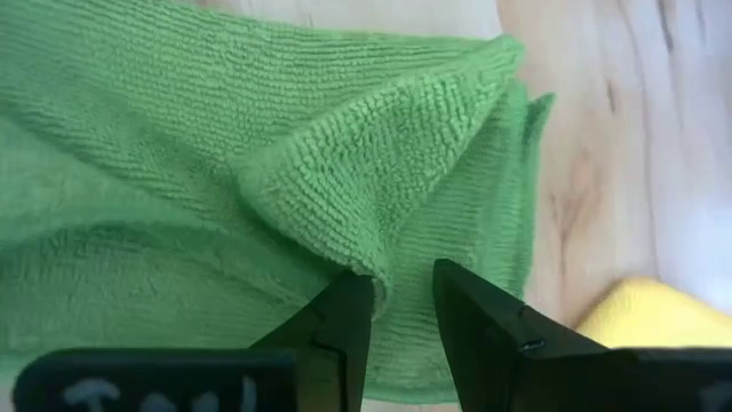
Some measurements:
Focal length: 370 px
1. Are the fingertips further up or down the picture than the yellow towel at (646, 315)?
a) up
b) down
a
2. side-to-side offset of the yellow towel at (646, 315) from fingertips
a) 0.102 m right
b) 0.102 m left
a
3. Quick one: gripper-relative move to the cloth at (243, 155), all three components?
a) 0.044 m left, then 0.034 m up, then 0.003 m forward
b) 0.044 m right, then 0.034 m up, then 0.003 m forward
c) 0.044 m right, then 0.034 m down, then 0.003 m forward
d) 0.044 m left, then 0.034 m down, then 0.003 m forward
a
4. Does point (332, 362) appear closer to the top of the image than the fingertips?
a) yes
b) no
b
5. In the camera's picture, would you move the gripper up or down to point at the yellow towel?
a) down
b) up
a
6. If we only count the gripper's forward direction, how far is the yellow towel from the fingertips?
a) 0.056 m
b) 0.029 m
b
